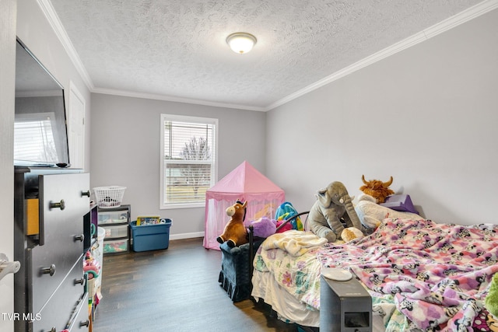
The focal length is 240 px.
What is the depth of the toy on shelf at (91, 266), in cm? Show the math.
Edge pixels: (84, 253), (99, 275)
Physical size ≈ 19.6 cm
Size in pixels = √((99 − 84)² + (275 − 253)²) = 27 px
Distance from the camera = focal length × physical size / size in pixels = 240 × 19.6 / 27 = 174.2 cm
